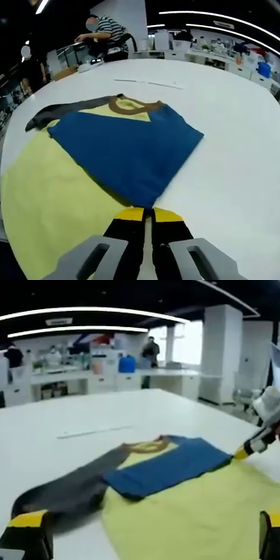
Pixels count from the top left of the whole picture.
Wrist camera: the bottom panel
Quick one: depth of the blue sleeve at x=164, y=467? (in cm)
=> 37.6 centimetres
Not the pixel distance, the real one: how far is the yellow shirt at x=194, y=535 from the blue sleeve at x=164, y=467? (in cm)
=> 17.6 centimetres
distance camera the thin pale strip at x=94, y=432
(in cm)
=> 56.8 centimetres
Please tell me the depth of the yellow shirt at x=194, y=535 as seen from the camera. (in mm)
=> 215 millimetres
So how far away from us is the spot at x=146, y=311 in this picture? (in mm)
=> 4871 millimetres
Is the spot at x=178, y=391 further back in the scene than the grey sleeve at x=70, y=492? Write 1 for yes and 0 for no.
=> 1
